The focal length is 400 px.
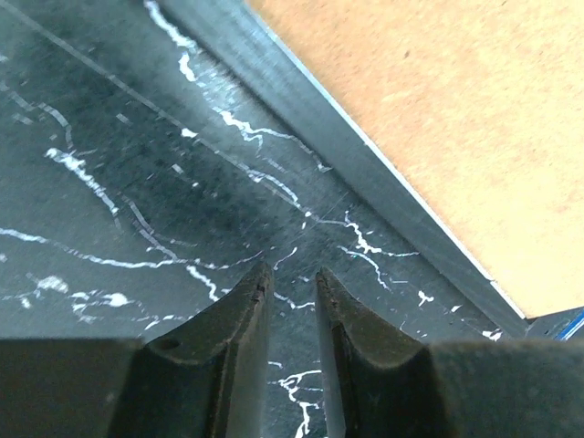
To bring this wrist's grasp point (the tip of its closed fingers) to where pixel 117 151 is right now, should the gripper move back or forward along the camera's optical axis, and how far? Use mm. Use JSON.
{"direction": "back", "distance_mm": 28}

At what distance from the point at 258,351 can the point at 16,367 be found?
0.254ft

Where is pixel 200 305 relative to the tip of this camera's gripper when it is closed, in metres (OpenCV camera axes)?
(-0.038, 0.016, 0.014)

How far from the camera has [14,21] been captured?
96 mm

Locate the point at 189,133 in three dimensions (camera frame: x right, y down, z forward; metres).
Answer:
(-0.033, -0.027, 0.127)

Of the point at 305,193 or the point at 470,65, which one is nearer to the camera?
the point at 470,65

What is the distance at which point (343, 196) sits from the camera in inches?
6.47

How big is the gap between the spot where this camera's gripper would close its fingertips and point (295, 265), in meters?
0.02

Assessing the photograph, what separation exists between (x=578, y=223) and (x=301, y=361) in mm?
156

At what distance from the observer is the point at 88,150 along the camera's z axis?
11.7 centimetres

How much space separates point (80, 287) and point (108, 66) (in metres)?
0.08

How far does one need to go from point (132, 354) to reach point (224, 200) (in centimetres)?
11.1

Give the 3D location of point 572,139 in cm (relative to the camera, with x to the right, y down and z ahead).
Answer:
(10.9, -3.1, 15.0)

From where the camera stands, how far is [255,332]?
100 millimetres

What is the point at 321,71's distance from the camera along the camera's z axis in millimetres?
127

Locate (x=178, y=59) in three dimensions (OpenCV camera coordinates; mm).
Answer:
(-33, -46, 115)

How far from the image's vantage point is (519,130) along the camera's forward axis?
14.6 cm

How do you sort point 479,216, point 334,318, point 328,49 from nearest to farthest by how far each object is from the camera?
point 334,318 → point 328,49 → point 479,216

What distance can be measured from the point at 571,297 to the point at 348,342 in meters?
0.24

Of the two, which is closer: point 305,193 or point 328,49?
point 328,49

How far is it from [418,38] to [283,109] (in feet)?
0.16

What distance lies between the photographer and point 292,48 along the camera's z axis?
0.399 ft

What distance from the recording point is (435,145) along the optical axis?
151mm

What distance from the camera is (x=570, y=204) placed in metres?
0.18

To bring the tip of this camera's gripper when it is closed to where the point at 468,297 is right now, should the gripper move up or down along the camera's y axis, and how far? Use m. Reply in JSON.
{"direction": "down", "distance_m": 0.030}

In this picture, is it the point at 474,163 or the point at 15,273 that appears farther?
the point at 474,163

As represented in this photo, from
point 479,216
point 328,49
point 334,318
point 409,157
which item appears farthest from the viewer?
point 479,216
